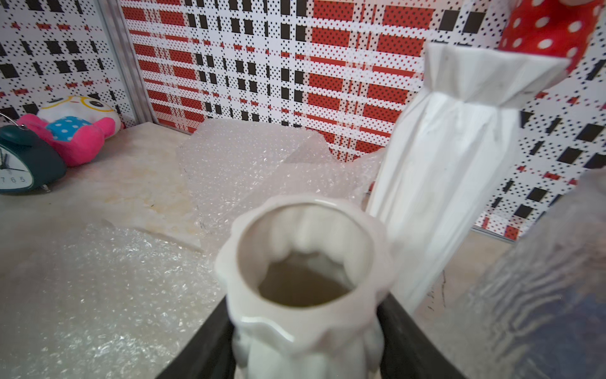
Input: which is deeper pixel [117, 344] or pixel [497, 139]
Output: Pixel [117, 344].
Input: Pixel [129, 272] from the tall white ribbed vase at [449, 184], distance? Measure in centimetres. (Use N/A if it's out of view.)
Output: 33.8cm.
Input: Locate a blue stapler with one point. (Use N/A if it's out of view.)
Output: N/A
